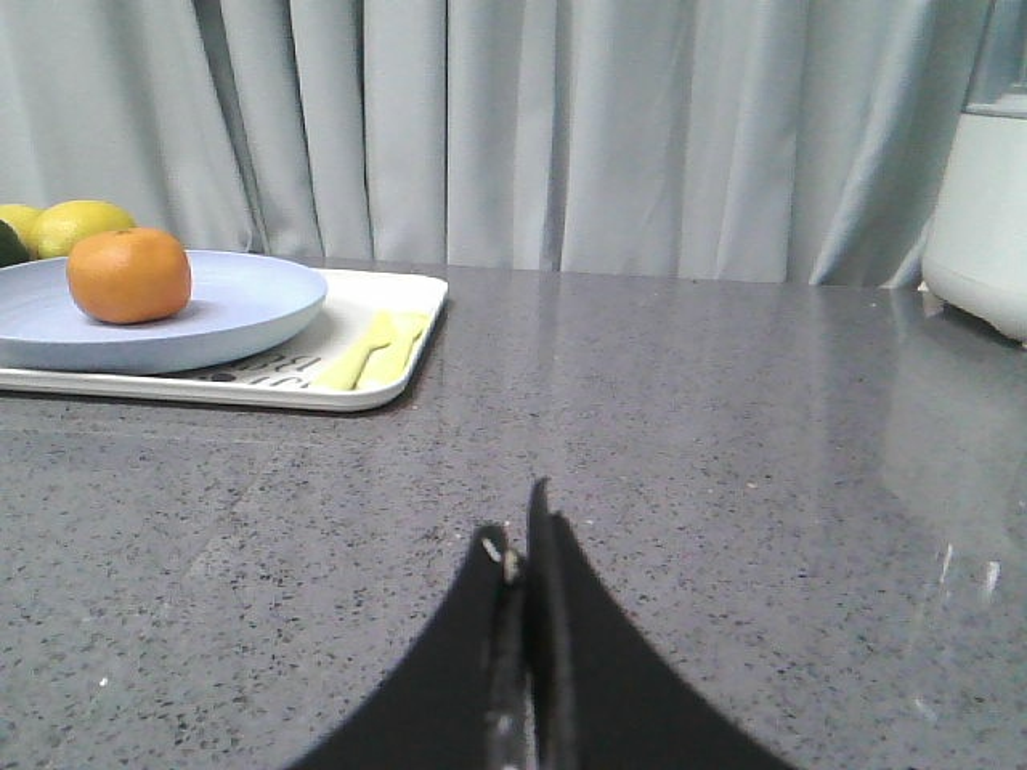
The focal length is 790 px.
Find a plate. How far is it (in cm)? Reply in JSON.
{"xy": [254, 300], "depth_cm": 57.8}
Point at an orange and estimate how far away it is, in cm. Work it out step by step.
Position in the image: (130, 276)
Opposite edges: (122, 230), (135, 321)
Span in the image = sqrt((135 - 122)**2 + (321 - 230)**2) = 92 px
Physical span ~ 5.8 cm
Depth = focal length * physical span / span in the image = 790 * 5.8 / 92 = 49.8 cm
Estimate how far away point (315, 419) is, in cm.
41.8
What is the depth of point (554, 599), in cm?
8.9
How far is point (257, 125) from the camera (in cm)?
73.2
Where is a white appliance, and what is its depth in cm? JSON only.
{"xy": [974, 257], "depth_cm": 60.0}
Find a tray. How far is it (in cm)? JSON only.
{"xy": [273, 377], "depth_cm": 46.0}
